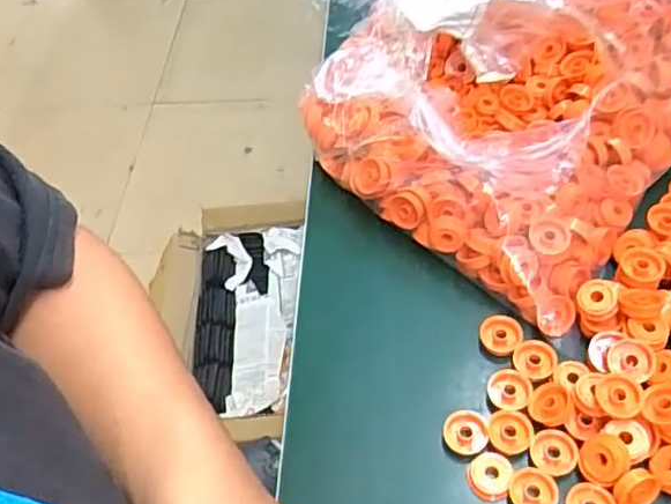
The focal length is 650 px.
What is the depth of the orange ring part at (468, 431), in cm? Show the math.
Endpoints: (465, 410), (465, 458)
Physical size ≈ 2.8 cm
Apparent size = 458 − 410 = 48 px
Distance = focal length × physical size ÷ apparent size = 650 × 2.8 ÷ 48 = 37.9 cm
